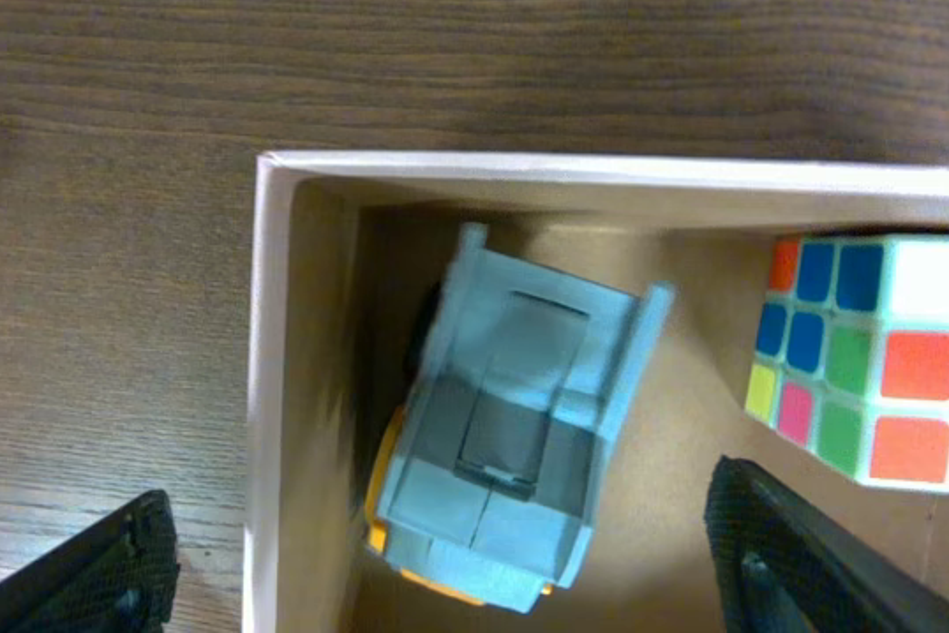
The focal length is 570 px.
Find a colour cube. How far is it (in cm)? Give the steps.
Position in the image: (854, 385)
Edge pixels: (855, 238), (855, 480)
Size in the image = 480 - 238 = 242 px
Real size ≈ 5.7 cm
Depth = focal length · real size / size in the image = 570 · 5.7 / 242 = 13.4 cm
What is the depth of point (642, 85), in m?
0.183
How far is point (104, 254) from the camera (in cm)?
21.7
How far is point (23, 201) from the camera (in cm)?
22.1
